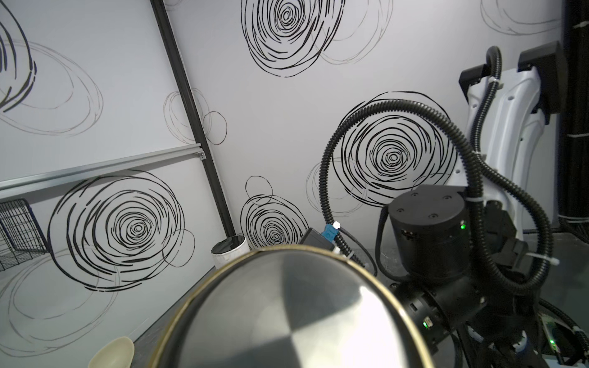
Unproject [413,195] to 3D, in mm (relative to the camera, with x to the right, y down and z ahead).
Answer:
(116, 11, 204)

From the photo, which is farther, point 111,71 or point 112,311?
point 111,71

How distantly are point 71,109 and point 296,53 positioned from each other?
0.593 m

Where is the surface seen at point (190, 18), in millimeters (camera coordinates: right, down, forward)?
(-357, -529, 713)

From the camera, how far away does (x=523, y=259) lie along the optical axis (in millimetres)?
182

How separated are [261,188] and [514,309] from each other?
2.244 ft

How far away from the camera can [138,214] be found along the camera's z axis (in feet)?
1.989

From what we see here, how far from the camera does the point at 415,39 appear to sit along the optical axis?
0.513m

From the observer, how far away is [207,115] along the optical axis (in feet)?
2.613

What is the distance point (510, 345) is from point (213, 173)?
0.879m

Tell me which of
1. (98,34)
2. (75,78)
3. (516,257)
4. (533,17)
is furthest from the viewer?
(98,34)

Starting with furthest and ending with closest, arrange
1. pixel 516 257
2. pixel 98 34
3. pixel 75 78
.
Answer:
1. pixel 98 34
2. pixel 75 78
3. pixel 516 257

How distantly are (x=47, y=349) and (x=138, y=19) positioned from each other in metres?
0.870

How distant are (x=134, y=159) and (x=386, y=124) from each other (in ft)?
2.342

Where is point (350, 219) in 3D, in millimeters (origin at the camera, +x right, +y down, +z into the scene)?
(188, 113, 702)

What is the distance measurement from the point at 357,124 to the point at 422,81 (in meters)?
0.178

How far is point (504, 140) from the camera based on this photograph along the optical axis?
0.261 meters

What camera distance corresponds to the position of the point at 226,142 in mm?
799

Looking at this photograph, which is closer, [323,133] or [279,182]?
[323,133]

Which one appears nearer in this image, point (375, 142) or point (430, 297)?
point (430, 297)

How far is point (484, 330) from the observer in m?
0.309

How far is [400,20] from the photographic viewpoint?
0.513m

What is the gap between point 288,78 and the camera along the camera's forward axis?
647 millimetres
